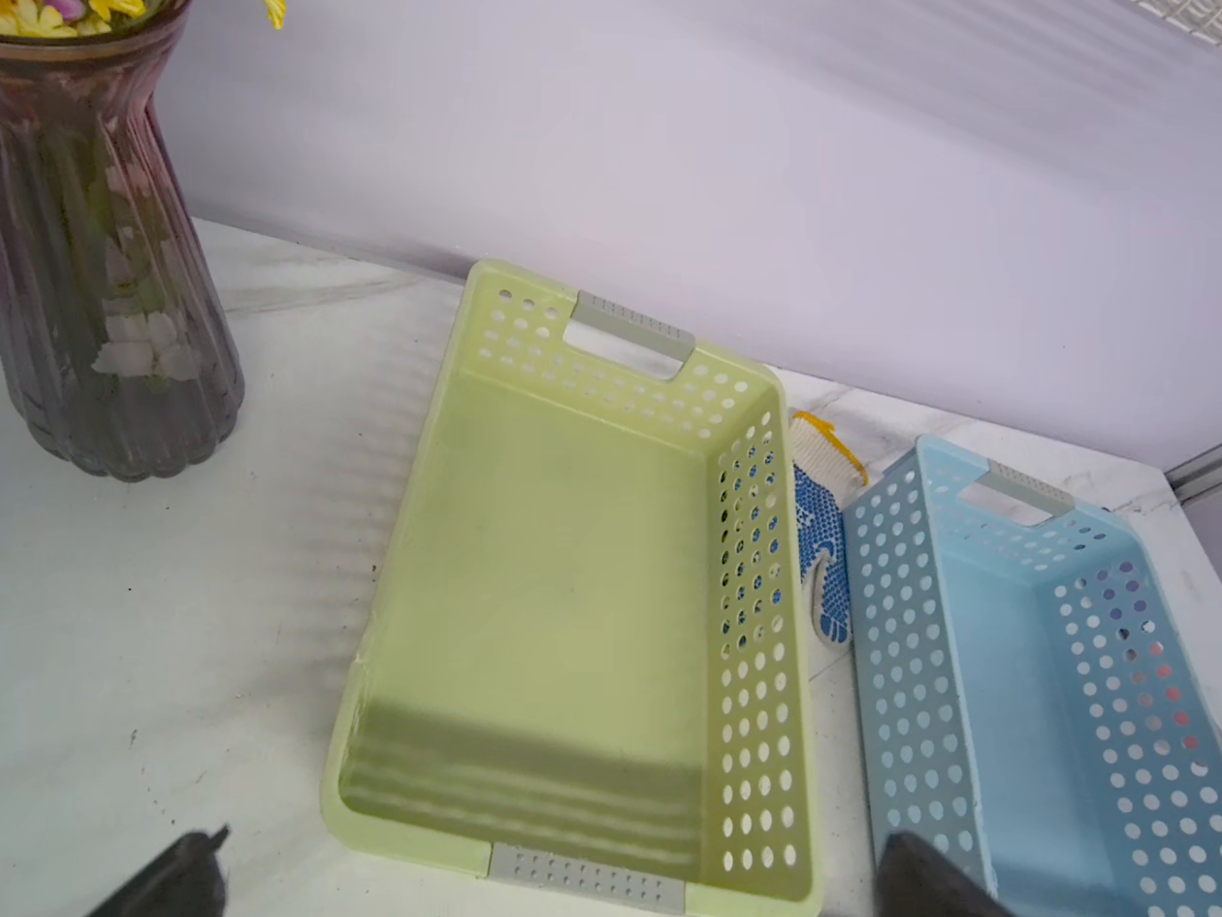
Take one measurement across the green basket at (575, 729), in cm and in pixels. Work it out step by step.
Physical size ≈ 29.3 cm
Edges: (562, 889), (684, 333)
Size in the image = √((684 − 562)² + (889 − 333)²) = 569 px
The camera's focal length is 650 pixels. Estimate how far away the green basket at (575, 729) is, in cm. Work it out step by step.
Depth = focal length × physical size / size in the image = 650 × 29.3 / 569 = 33.5 cm
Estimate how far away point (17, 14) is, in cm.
17.6
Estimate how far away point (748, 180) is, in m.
0.450
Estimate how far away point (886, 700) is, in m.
0.398
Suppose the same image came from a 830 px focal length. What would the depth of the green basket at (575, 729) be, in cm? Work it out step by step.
Depth = focal length × physical size / size in the image = 830 × 29.3 / 569 = 42.7 cm
